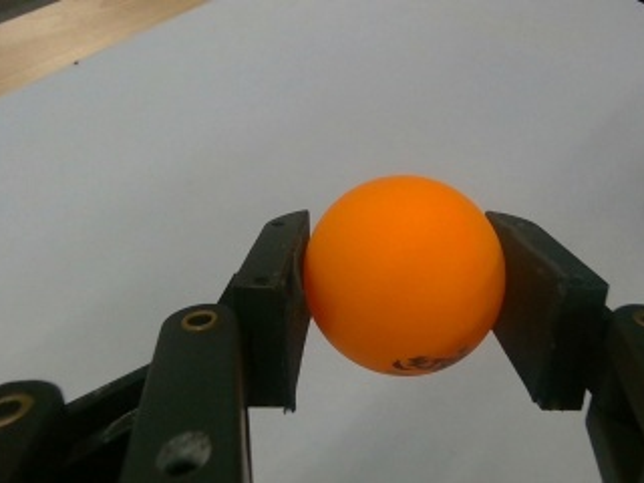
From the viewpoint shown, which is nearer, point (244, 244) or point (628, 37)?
point (244, 244)

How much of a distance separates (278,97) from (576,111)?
0.680ft

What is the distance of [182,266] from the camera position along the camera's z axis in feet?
0.749

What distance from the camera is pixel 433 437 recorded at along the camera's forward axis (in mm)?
189

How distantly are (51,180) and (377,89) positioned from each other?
0.677 ft

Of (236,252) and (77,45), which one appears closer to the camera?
(236,252)

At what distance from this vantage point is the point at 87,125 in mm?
274

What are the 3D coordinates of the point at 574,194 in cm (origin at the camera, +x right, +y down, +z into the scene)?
(15.6, -2.9, 25.9)

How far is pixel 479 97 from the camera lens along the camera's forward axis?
0.298 metres

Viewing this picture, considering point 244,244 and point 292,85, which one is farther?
point 292,85

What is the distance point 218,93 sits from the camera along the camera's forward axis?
11.48 inches

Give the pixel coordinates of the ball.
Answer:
(405,274)

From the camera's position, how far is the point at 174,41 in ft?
1.036

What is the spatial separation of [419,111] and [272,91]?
0.325 ft

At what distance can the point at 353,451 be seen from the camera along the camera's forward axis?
0.611 ft

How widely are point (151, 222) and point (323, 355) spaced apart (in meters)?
0.117

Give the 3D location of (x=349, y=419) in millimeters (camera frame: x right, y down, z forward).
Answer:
(12, 79, 193)

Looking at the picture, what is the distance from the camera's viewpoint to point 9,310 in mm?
216
